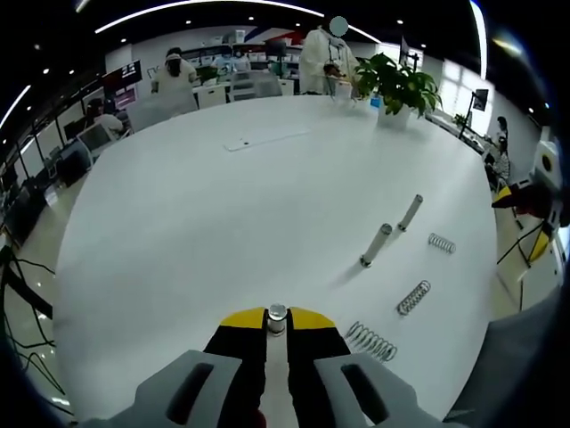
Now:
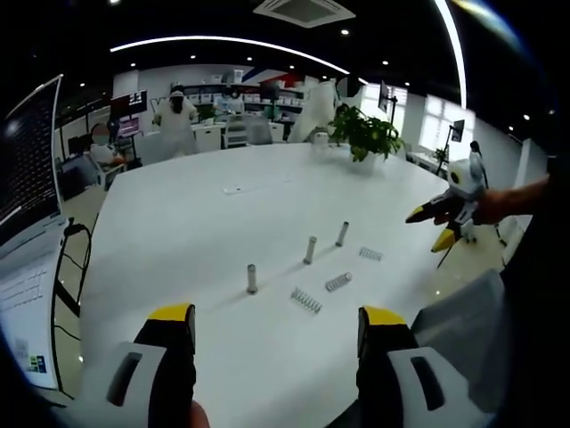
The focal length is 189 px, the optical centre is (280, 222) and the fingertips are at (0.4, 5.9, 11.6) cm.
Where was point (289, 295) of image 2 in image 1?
[345, 332]
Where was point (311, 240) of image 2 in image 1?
[382, 230]
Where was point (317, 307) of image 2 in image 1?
[387, 352]
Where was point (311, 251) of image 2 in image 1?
[377, 246]
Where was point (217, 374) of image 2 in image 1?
out of view
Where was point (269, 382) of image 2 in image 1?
out of view
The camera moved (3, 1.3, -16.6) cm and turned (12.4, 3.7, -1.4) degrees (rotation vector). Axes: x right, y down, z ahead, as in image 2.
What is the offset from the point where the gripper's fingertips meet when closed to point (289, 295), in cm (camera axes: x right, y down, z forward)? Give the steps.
Same point in image 1: (345, 332)
Lens distortion: too large to triangulate
Estimated depth ≈ 28.6 cm
Right of the camera ≈ 1.4 cm
Down from the camera ≈ 11.8 cm
Offset = (right, down, depth) - fingertips = (1.4, 11.8, 28.6) - (0.4, 5.9, 11.6) = (1.0, 5.9, 17.0) cm
Between the fingers? no
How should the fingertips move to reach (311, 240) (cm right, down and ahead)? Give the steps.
Same point in image 1: (382, 230)
Lens distortion: too large to triangulate
Estimated depth ≈ 31.9 cm
Right of the camera = (x - centre x) × depth / focal length = (311 - 280) × 31.9 / 189 = 5.2 cm
Down from the camera = (y - centre y) × depth / focal length = (240 - 222) × 31.9 / 189 = 3.0 cm
Offset = (right, down, depth) - fingertips = (5.2, 3.0, 31.9) - (0.4, 5.9, 11.6) = (4.8, -2.9, 20.3) cm
Between the fingers? no
